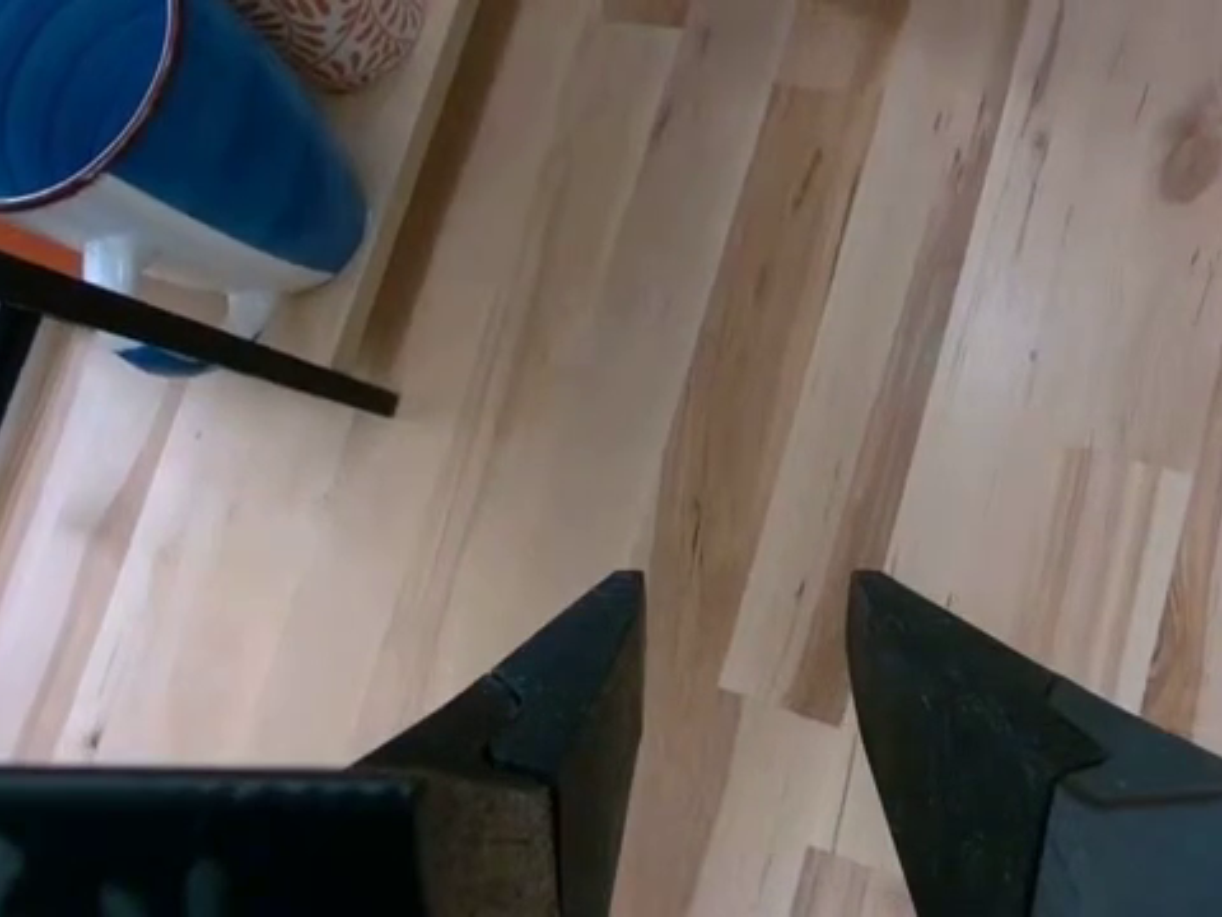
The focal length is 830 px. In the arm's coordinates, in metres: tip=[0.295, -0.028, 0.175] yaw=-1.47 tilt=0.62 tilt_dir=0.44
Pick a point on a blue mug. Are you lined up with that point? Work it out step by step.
Blue mug: pixel (42, 131)
Where the gripper would land, going straight down: (840, 638)
Offset right in the image ≈ -0.217 m
Offset up in the image ≈ 0.146 m
Image right, in the arm's axes = (cos(yaw), sin(yaw)) = (cos(-1.47), sin(-1.47)) = (0.101, -0.995)
Image up, in the arm's axes = (-sin(yaw), cos(yaw)) = (0.995, 0.101)
Move = offset right · image right + offset up · image up = -0.217 · (0.101, -0.995) + 0.146 · (0.995, 0.101) = (0.123, 0.231) m
Target = tip + move = (0.295, -0.028) + (0.123, 0.231) = (0.418, 0.203) m
Length of the move = √(0.123² + 0.231²) = 0.262 m
Lined up (within 0.02 m)? 0.262 ≥ 0.02, so no
